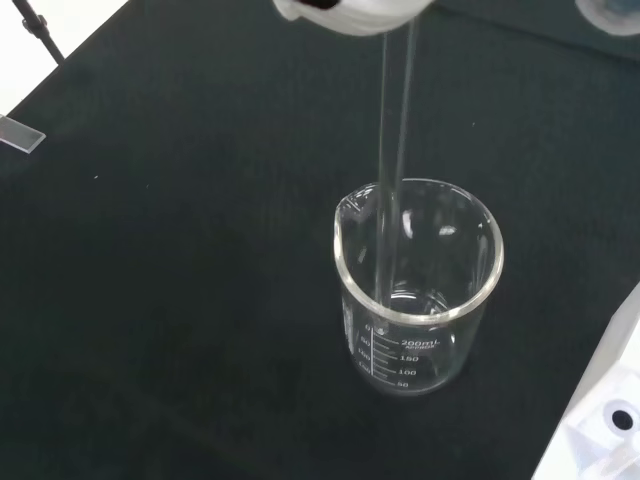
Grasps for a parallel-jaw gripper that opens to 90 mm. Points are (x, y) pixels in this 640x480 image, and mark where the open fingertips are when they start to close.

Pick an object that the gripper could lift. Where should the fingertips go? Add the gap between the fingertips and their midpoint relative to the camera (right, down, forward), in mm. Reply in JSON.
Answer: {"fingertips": [[313, 258], [515, 284]], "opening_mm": 90, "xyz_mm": [40, 14, 274]}

